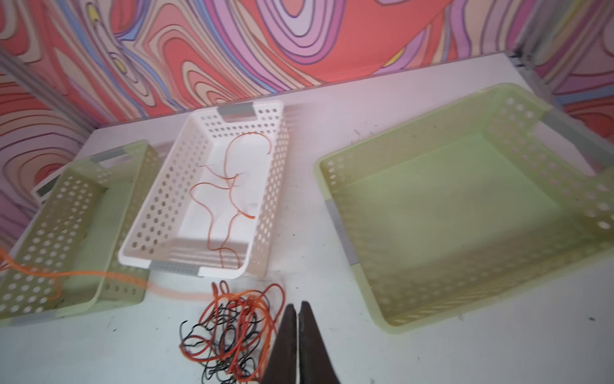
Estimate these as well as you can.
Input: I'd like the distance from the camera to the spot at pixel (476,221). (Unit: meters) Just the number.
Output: 0.293
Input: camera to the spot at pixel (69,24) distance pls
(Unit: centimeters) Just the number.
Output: 49.3
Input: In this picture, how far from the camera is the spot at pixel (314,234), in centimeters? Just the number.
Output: 34.2
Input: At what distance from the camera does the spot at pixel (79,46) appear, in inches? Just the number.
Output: 20.9
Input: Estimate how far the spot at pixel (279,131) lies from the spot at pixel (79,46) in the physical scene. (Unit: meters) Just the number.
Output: 0.585
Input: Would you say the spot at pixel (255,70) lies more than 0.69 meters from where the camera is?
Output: no
